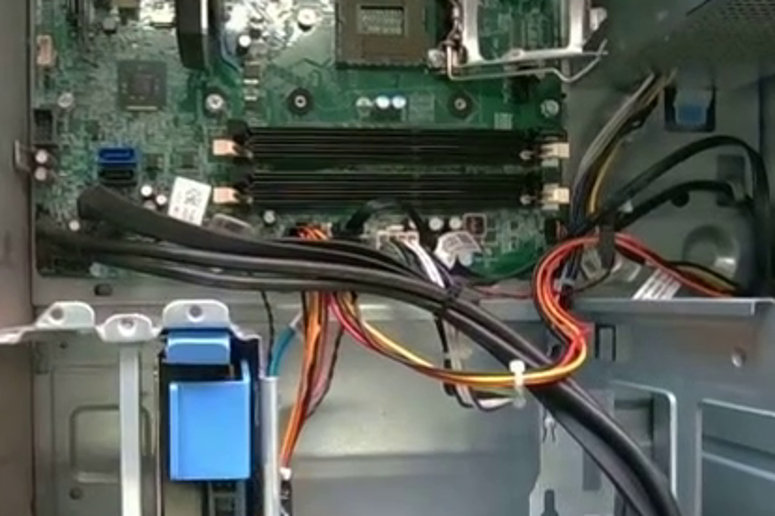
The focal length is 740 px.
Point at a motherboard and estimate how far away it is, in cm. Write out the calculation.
Pixel: (277, 38)
Edge pixels: (32, 66), (545, 66)
Span in pixels = 545 - 32 = 513 px
Actual span ~ 23.3 cm
Depth = focal length * actual span / span in pixels = 740 * 23.3 / 513 = 33.6 cm
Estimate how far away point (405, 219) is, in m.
0.331
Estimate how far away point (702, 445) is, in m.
0.250
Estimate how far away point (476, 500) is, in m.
0.366
